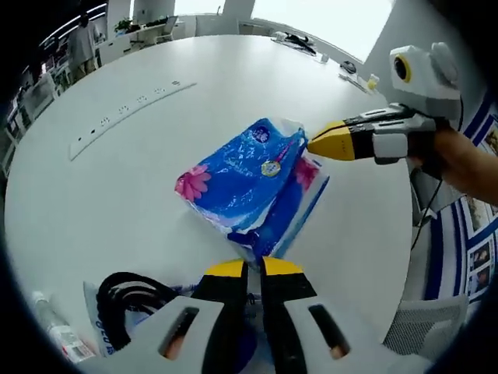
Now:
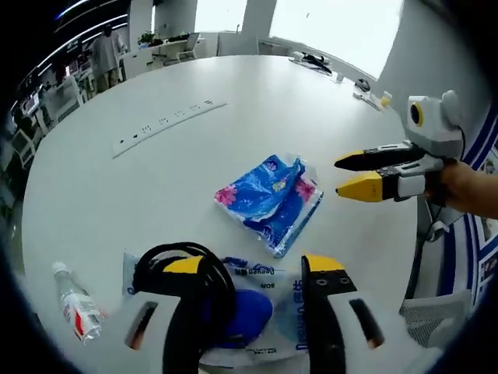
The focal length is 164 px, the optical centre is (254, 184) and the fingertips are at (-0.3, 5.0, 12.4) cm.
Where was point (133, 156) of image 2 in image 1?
[91, 154]
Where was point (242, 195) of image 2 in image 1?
[217, 182]
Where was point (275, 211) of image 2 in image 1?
[267, 213]
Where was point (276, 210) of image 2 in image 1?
[269, 211]
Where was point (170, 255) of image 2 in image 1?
[130, 285]
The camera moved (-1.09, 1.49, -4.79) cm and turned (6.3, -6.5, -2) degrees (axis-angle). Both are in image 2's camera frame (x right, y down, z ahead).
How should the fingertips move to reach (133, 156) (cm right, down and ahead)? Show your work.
Match in image 1: (91, 154)
Lens distortion: too large to triangulate
Depth: about 23.2 cm
Right of the camera: about -21.6 cm
Down from the camera: about -5.1 cm
Offset = (right, down, depth) - fingertips = (-21.6, -5.1, 23.2) - (-0.3, 5.0, 12.4) = (-21.3, -10.1, 10.8) cm
Would the fingertips close on that exact spot? no
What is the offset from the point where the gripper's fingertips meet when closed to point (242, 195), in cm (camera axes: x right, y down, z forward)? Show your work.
Match in image 1: (217, 182)
Lens distortion: small
Corrected for the turn = (217, 182) rotated by (-6.3, 6.5, 2) degrees = (236, 199)
Parallax in x = 236 - 242 = -6 px, too small to triangulate
Depth: about 20.8 cm
Right of the camera = (x - centre x) * depth / focal length = (242 - 254) * 20.8 / 164 = -1.5 cm
Down from the camera = (y - centre y) * depth / focal length = (195 - 184) * 20.8 / 164 = 1.4 cm
Offset = (right, down, depth) - fingertips = (-1.5, 1.4, 20.8) - (-0.3, 5.0, 12.4) = (-1.2, -3.6, 8.4) cm
Would the fingertips close on that exact spot? no
